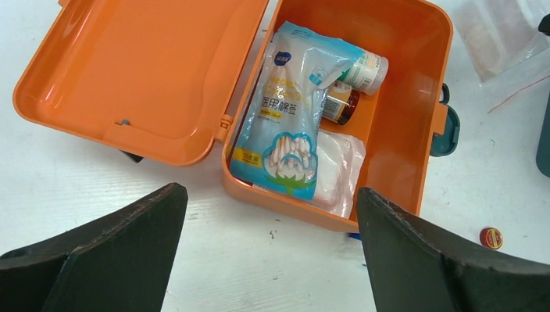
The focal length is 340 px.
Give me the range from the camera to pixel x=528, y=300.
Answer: About 4.7 centimeters from the camera.
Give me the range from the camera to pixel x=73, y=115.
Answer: About 27.1 centimeters from the camera.
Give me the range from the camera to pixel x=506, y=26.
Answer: About 30.7 centimeters from the camera.
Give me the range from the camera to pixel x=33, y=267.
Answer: About 6.2 centimeters from the camera.
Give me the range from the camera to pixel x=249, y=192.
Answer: About 26.3 centimeters from the camera.
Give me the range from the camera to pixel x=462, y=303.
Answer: About 6.1 centimeters from the camera.
